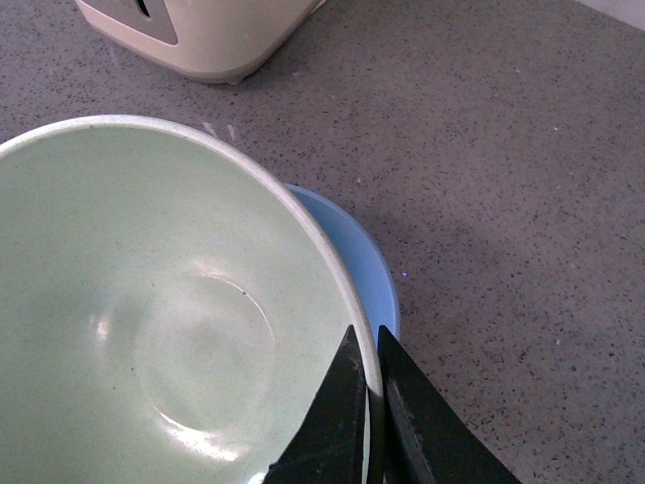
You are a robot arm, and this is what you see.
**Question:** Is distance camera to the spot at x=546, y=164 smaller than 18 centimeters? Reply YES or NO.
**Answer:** NO

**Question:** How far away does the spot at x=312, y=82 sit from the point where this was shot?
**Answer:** Its depth is about 29.3 centimeters.

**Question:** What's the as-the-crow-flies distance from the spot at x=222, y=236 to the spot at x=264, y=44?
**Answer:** Estimated: 19.0 centimeters.

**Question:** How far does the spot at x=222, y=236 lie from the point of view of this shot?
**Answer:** 12.9 centimeters from the camera.

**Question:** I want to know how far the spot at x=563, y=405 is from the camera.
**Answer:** I'd estimate 22.0 centimeters.

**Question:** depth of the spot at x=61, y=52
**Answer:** Roughly 29.7 centimeters from the viewpoint.

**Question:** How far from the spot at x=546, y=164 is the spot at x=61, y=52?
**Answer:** I get 36.1 centimeters.

